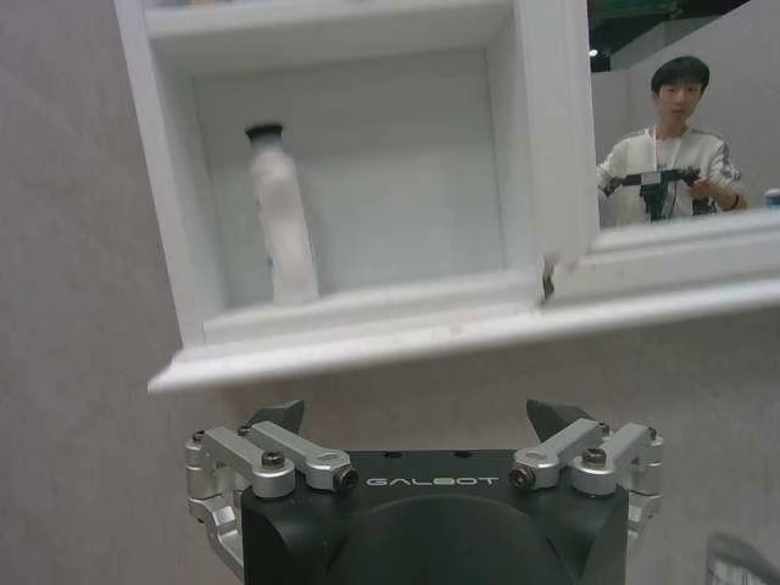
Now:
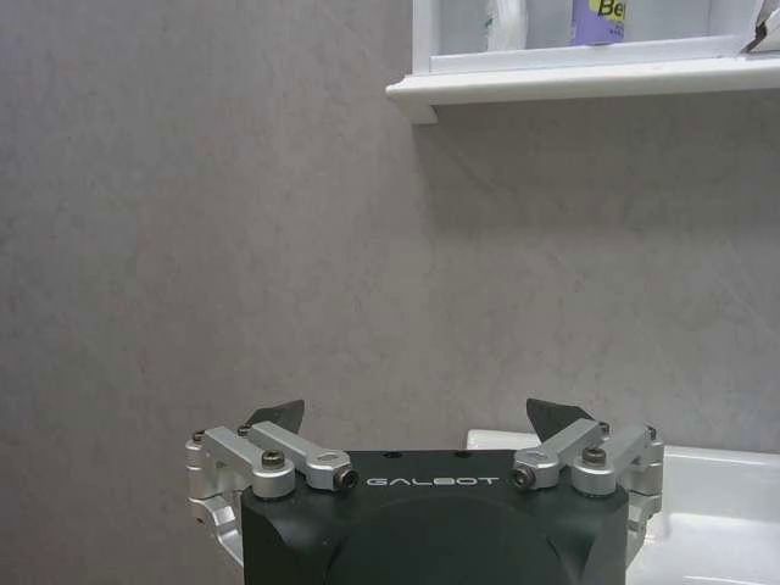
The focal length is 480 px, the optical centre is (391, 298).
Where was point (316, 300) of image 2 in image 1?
out of view
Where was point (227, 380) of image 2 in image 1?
out of view
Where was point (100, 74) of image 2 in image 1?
out of view
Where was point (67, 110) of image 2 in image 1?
out of view
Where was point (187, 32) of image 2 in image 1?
out of view
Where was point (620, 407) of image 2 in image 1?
out of view
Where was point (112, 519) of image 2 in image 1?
out of view
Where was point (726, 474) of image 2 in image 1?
out of view
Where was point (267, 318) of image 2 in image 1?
out of view
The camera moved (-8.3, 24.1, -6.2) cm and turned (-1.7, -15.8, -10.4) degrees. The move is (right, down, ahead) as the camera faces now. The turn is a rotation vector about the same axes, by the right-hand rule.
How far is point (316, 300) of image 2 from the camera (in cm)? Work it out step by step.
Same point in image 1: out of view, so can't triangulate
Depth by eye ≈ 60.8 cm
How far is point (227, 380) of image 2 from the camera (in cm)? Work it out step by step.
Same point in image 1: out of view, so can't triangulate
Depth by eye ≈ 64.3 cm
